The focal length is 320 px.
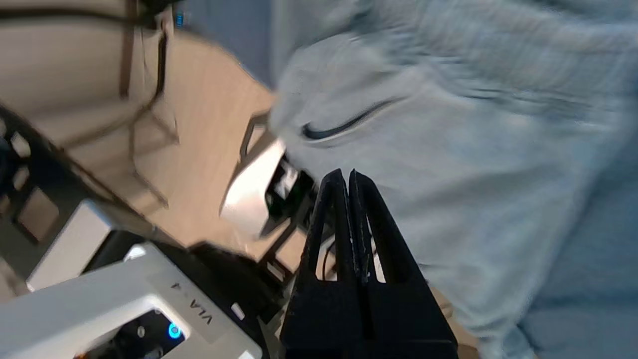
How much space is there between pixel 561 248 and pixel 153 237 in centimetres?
42.3

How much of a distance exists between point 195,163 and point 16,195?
3.578 ft

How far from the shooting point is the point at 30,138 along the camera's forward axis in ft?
1.366

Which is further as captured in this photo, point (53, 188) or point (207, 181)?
point (207, 181)

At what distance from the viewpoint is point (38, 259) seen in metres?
0.410

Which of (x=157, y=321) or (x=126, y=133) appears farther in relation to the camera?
(x=126, y=133)

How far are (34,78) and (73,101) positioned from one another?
0.211 meters

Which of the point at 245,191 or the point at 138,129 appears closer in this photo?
the point at 245,191

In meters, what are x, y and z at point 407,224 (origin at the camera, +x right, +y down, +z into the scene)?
(0.069, 0.034, 0.255)

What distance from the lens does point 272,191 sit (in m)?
0.925

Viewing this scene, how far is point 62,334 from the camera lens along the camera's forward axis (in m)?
0.240

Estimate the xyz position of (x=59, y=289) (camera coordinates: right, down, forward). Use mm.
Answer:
(-217, 91, 267)

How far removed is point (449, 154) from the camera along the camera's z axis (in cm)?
20.4

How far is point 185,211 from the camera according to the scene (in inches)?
67.74

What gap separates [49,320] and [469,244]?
1.040ft

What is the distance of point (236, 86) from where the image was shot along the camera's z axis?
1151mm

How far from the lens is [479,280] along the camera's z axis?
0.250 m
